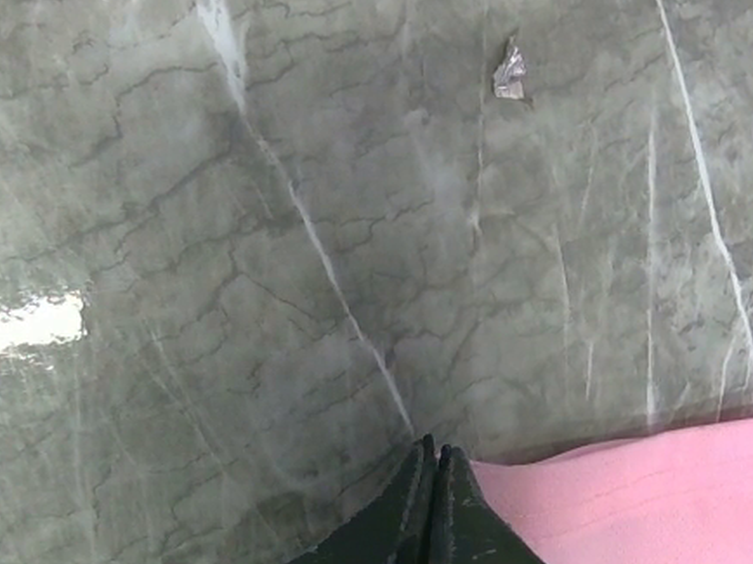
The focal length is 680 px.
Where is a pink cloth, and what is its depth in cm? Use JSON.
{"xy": [741, 505], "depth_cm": 19.0}
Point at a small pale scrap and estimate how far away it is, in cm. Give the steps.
Position in the image: (510, 75)
Opposite edges: (508, 97), (512, 36)
Size in pixels = sqrt((512 - 508)**2 + (97 - 36)**2) = 61 px
Physical size ~ 1.3 cm
Depth = focal length * physical size / size in pixels = 680 * 1.3 / 61 = 14.5 cm
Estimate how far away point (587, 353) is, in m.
0.167
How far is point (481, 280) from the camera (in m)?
0.153
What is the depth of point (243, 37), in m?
0.126
